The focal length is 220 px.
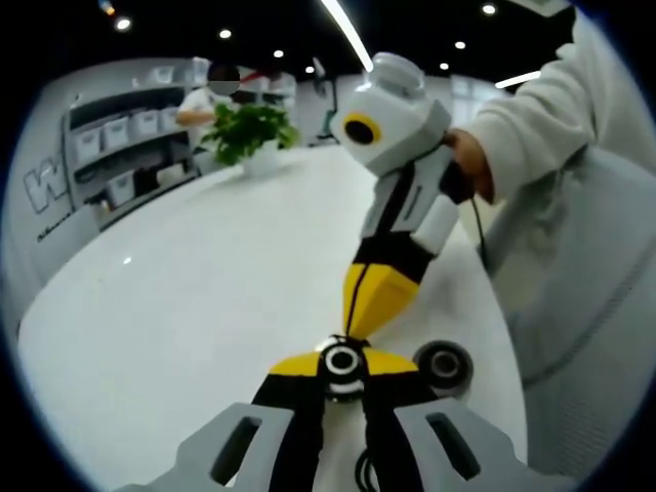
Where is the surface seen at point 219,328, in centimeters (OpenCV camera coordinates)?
(-10.3, 6.8, 16.6)

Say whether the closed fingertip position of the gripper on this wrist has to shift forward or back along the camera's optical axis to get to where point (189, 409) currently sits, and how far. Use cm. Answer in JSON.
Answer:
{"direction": "back", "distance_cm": 1.9}

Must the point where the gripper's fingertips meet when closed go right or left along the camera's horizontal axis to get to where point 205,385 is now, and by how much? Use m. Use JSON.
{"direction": "left", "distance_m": 0.099}

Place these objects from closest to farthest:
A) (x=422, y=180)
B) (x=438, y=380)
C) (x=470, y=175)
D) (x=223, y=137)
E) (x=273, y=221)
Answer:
(x=438, y=380) < (x=422, y=180) < (x=470, y=175) < (x=273, y=221) < (x=223, y=137)

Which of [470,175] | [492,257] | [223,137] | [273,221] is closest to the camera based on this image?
[470,175]

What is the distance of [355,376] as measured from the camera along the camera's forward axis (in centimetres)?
10.7

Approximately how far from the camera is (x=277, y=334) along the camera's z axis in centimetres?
16.2

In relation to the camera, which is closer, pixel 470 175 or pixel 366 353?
pixel 366 353

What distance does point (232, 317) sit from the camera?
0.583 feet

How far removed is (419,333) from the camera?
15.3 centimetres

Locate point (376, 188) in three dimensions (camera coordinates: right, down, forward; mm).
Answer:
(36, -55, 182)

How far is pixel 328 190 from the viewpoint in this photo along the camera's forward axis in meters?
0.496

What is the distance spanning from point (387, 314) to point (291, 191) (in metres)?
0.460

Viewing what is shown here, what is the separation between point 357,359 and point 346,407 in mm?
33

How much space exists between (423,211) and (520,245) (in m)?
0.186

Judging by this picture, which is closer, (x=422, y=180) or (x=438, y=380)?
(x=438, y=380)

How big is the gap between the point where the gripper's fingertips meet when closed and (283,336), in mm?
64

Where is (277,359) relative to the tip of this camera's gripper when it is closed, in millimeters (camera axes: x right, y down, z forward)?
(-46, 20, 26)

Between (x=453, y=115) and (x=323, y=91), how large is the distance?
3.520 meters

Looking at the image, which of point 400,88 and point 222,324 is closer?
point 400,88

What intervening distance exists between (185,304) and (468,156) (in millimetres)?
308

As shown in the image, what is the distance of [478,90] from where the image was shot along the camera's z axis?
2.967 meters

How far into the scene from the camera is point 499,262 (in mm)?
215

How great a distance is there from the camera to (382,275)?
115 mm

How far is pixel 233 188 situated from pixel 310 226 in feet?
1.504

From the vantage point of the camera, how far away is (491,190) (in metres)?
0.165

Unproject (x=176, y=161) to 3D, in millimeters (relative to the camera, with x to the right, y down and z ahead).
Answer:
(-2010, -1145, 2042)
